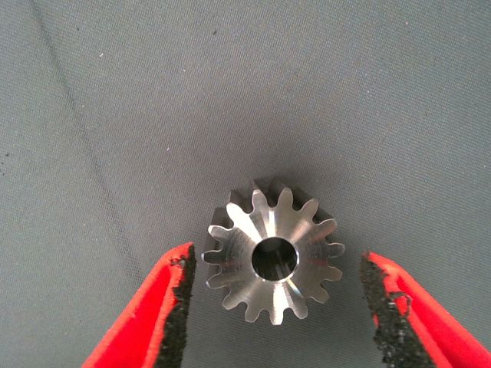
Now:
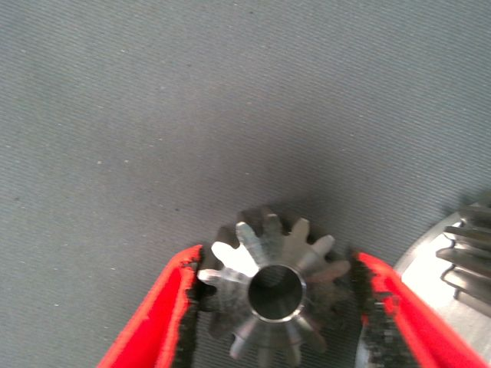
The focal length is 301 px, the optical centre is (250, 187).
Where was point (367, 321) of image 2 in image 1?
on the gripper
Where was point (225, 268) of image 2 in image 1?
moved
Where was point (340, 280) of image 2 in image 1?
on the gripper
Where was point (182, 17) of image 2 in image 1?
out of view
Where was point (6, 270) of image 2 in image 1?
out of view
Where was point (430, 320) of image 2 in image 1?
on the gripper
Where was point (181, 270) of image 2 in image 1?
on the gripper
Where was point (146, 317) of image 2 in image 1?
on the gripper
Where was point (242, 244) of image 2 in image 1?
moved
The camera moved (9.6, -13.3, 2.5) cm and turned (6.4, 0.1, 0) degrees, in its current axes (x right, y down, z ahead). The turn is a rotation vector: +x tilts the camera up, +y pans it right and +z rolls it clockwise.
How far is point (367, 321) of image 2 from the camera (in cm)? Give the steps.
In image 1: it moves with the camera, so can't triangulate
Depth: about 7.9 cm
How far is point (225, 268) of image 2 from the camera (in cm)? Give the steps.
In image 1: it moved, so can't triangulate
Depth: about 7.6 cm
